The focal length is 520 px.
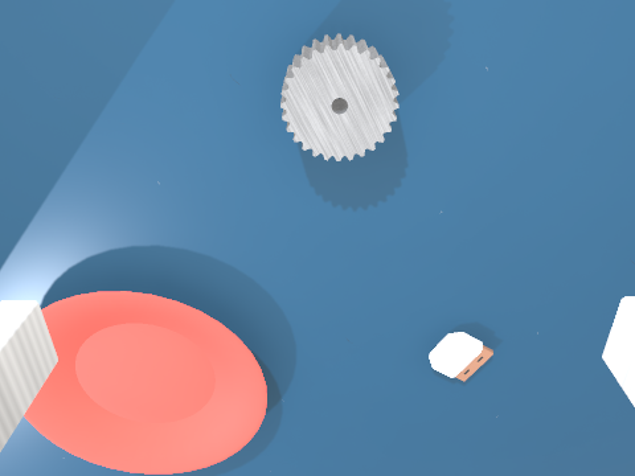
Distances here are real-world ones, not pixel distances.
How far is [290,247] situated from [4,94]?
5.92 inches

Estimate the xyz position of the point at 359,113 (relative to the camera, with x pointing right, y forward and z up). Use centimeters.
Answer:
(1.7, 21.9, 5.2)

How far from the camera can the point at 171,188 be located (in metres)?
0.262

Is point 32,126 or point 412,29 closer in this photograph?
point 412,29

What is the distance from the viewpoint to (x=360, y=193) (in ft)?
0.865

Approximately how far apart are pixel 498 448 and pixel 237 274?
225 mm

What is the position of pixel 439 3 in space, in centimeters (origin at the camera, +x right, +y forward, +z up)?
(5.1, 21.9, 9.8)

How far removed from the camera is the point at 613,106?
24.1 centimetres

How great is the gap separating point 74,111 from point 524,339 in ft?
0.896

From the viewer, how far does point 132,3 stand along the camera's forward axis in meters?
0.219

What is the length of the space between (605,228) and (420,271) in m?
0.099

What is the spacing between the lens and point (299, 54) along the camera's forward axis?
0.229 metres

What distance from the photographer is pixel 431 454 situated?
367 mm

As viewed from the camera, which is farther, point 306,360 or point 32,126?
point 306,360

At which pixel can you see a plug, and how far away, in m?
[459, 356], 0.308 m

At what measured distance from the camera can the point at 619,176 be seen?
0.849 feet

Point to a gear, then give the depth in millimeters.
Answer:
(332, 82), 212 millimeters

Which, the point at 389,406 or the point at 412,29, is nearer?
the point at 412,29

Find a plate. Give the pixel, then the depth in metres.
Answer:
(146, 385), 0.326 metres

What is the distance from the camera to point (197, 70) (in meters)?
0.233
